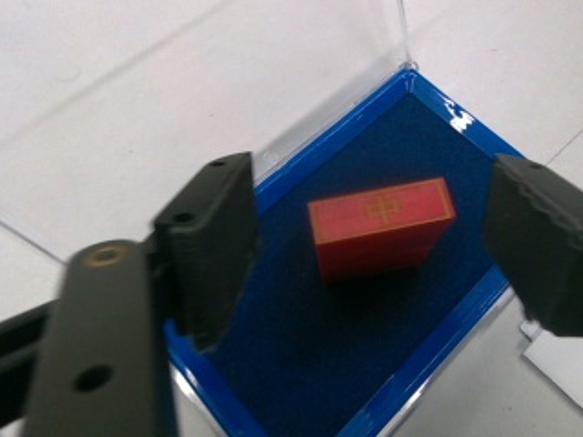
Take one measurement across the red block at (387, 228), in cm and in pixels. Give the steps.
Real size ~ 3.3 cm
Edge pixels: (316, 243), (454, 216)
Apparent size = sqrt((454 - 316)**2 + (243 - 216)**2) = 141 px
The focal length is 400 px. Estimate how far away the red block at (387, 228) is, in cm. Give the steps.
Distance from the camera = focal length * real size / apparent size = 400 * 3.3 / 141 = 9.4 cm
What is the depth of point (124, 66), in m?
0.18
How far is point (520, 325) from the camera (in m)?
0.13
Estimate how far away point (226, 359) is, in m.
0.12
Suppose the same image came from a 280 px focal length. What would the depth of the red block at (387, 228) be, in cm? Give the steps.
Distance from the camera = focal length * real size / apparent size = 280 * 3.3 / 141 = 6.6 cm
